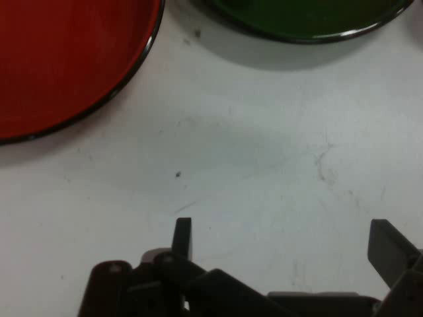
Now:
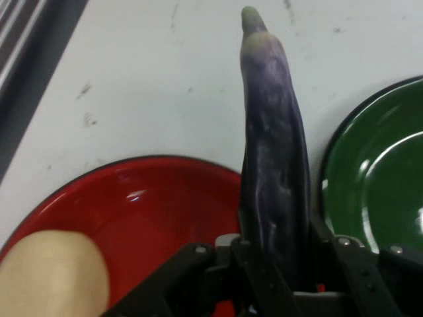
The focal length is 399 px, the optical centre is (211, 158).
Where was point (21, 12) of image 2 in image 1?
out of view
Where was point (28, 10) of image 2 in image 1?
out of view
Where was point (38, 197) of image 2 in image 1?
out of view
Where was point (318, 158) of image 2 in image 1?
out of view
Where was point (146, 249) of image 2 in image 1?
out of view
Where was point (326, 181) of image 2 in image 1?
out of view
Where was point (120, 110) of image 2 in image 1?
out of view
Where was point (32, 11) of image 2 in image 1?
out of view
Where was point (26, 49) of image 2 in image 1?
out of view
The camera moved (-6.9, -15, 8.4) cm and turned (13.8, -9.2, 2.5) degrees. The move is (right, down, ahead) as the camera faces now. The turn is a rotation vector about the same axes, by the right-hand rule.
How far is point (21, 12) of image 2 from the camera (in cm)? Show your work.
In image 1: out of view, so can't triangulate
Estimated depth ~ 42.8 cm
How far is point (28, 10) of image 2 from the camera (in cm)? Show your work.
In image 1: out of view, so can't triangulate
Estimated depth ~ 43.2 cm
